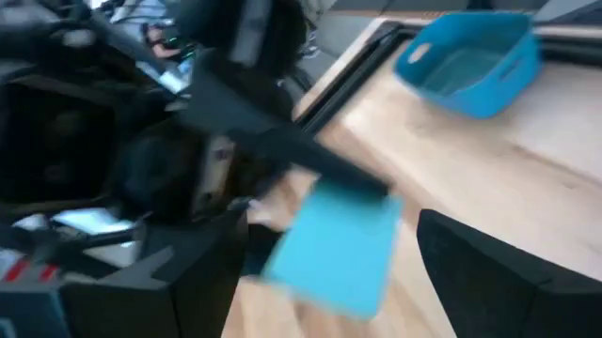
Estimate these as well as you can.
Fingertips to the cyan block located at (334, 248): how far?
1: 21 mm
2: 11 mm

1

